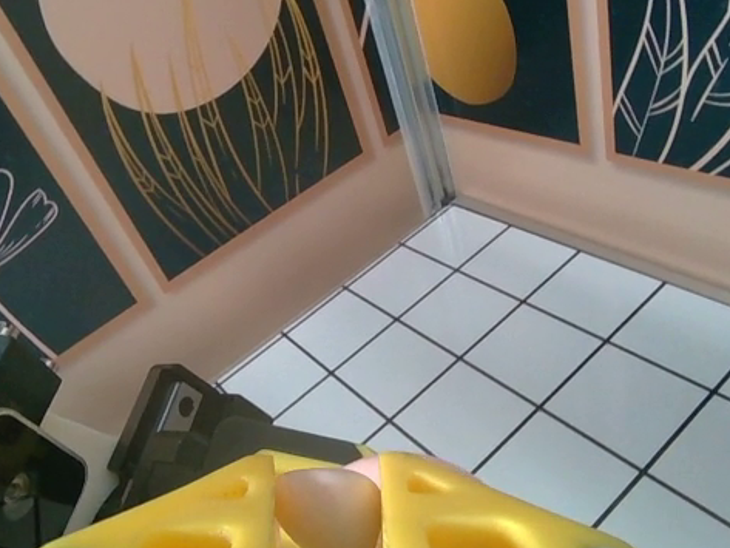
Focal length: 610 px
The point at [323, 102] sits 75 cm from the camera.
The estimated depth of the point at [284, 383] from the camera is 68 cm.
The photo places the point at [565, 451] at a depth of 53 cm.
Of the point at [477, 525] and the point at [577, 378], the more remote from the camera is the point at [577, 378].
